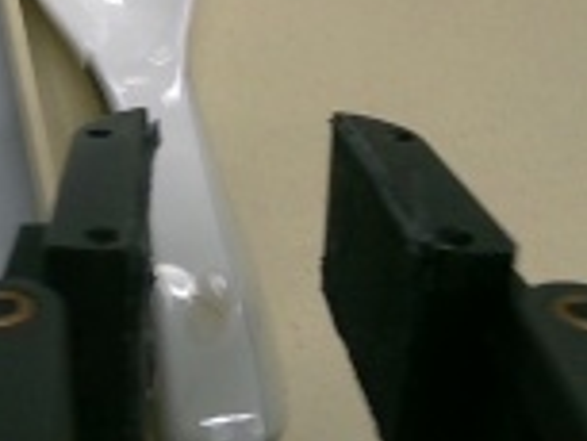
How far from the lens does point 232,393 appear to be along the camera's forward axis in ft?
0.409

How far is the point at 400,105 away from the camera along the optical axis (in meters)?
0.179

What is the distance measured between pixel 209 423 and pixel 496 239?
57mm

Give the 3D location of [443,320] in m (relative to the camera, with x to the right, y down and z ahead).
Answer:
(0.013, 0.009, 0.081)

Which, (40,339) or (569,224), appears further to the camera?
(569,224)

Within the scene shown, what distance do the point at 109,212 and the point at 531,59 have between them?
0.149 m

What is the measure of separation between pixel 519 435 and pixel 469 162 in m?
0.106

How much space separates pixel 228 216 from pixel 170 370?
33 millimetres

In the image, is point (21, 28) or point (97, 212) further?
point (21, 28)

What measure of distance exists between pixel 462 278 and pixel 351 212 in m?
0.021

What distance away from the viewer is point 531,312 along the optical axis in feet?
0.251

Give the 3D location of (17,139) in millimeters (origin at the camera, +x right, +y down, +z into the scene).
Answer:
(-49, -14, 142)

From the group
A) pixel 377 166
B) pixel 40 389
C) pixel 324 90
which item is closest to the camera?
pixel 40 389

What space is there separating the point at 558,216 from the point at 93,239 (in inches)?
4.82

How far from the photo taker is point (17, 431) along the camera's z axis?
5.6 centimetres

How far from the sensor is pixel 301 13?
185mm

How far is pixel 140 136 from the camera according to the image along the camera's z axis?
0.097 m

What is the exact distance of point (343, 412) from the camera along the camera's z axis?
134 mm

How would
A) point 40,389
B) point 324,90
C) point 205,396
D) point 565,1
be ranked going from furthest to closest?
1. point 565,1
2. point 324,90
3. point 205,396
4. point 40,389

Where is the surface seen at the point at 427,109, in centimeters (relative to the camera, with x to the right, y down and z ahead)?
(2.7, -2.4, 18.1)

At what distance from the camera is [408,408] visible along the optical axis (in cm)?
8.4

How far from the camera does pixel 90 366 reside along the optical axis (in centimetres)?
7.7
